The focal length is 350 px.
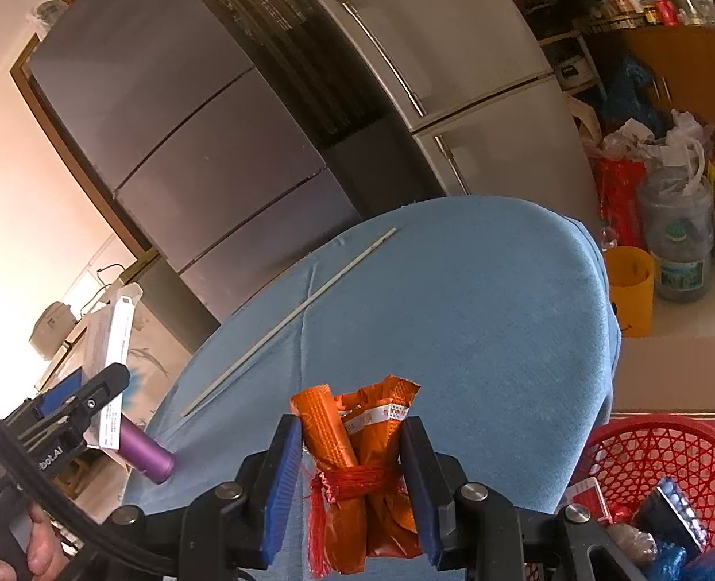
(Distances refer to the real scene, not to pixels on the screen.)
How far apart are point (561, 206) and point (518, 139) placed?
26.3 centimetres

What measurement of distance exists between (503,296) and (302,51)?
1.525 metres

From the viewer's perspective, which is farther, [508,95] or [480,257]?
[508,95]

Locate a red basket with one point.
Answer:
(685, 512)

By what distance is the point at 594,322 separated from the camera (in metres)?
0.275

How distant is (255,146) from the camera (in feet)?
2.809

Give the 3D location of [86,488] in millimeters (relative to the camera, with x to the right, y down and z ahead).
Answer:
(-2499, 1738, 2102)

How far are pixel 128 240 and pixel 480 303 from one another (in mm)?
1829

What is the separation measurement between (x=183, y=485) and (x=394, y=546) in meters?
0.468

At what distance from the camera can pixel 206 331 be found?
1.327 metres

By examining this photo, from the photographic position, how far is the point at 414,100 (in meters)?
0.839

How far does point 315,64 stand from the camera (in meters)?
1.368

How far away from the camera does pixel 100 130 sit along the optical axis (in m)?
0.761

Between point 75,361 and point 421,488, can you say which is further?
point 75,361

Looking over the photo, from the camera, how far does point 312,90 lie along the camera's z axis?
1.426m

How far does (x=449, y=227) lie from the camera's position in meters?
0.603

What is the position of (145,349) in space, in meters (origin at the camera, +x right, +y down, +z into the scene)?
(-0.827, 0.211, 1.177)

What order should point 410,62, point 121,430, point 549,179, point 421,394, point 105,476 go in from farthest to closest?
point 105,476 → point 549,179 → point 410,62 → point 121,430 → point 421,394
